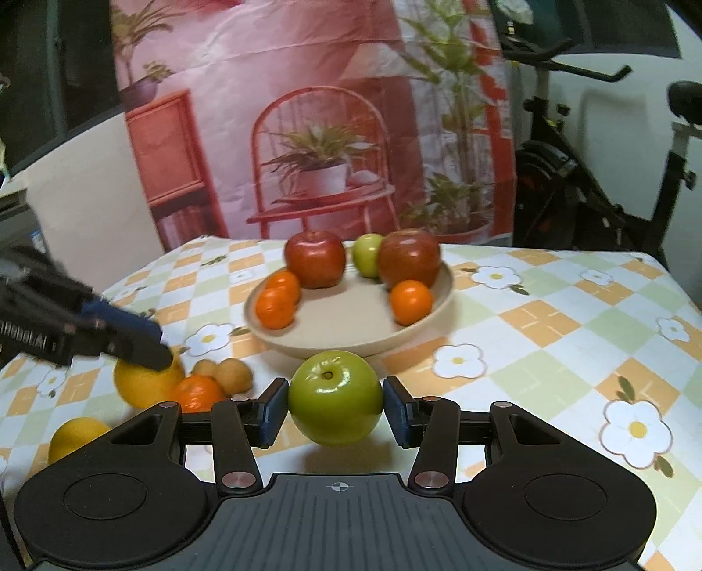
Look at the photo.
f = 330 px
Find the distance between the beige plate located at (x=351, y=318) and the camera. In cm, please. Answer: approx. 28.9 centimeters
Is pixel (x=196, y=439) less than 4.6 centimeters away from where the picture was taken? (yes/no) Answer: no
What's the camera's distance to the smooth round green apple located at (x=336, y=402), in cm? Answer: approx. 12.7 centimeters
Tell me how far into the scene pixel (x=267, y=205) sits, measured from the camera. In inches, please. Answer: approx. 35.8 inches
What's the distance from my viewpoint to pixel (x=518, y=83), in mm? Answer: approx. 891 millimeters
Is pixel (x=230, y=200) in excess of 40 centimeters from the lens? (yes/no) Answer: yes
